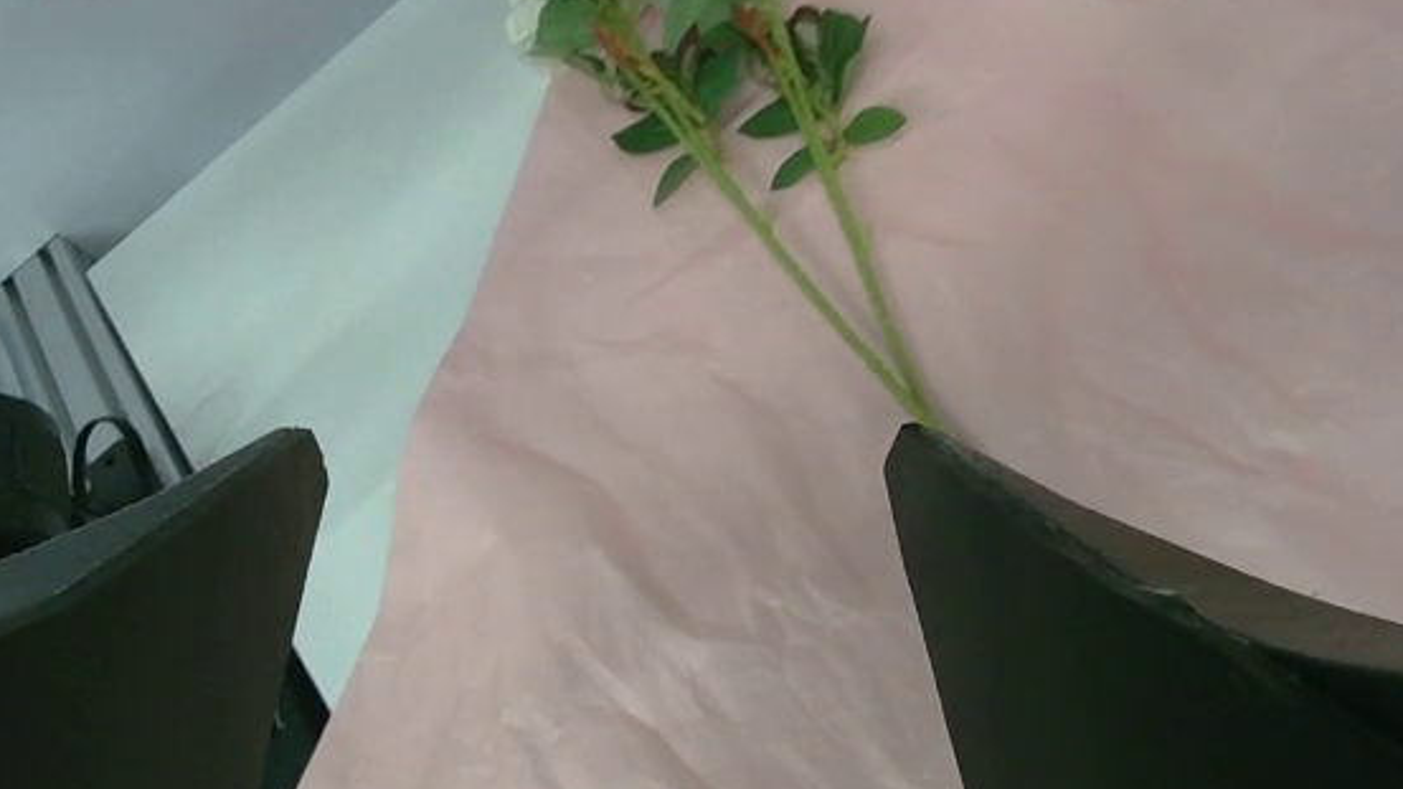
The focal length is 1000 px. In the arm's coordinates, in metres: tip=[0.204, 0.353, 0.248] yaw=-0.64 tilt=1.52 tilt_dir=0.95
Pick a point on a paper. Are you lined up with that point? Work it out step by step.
Paper: at (640, 701)
Going straight down, the gripper lands at: (865, 775)
Gap right in the picture ≈ -0.075 m
Gap up in the picture ≈ 0.030 m
Picture right, in the arm's axes = (cos(yaw), sin(yaw)) = (cos(-0.64), sin(-0.64)) = (0.802, -0.597)
Picture up, in the arm's axes = (-sin(yaw), cos(yaw)) = (0.597, 0.802)
Move = gap right * picture right + gap up * picture up = -0.075 * (0.802, -0.597) + 0.030 * (0.597, 0.802) = (-0.042, 0.069) m
Target = tip + move = (0.204, 0.353) + (-0.042, 0.069) = (0.162, 0.422) m
Length of the move = sqrt((-0.042)^2 + 0.069^2) = 0.081 m
Lined up (within 0.02 m)? 0.081 >= 0.02, so no
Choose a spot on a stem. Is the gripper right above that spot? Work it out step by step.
Stem: at (797, 92)
Going straight down, the gripper lands at: (865, 775)
Gap right in the picture ≈ 0.018 m, ignoring height (the point only appears left of the landing spot because of the viewpoint)
Gap up in the picture ≈ 0.296 m
Picture right, in the arm's axes = (cos(yaw), sin(yaw)) = (cos(-0.64), sin(-0.64)) = (0.802, -0.597)
Picture up, in the arm's axes = (-sin(yaw), cos(yaw)) = (0.597, 0.802)
Move = gap right * picture right + gap up * picture up = 0.018 * (0.802, -0.597) + 0.296 * (0.597, 0.802) = (0.191, 0.227) m
Target = tip + move = (0.204, 0.353) + (0.191, 0.227) = (0.395, 0.580) m
Length of the move = sqrt(0.191^2 + 0.227^2) = 0.297 m
Lined up (within 0.02 m)? 0.297 >= 0.02, so no
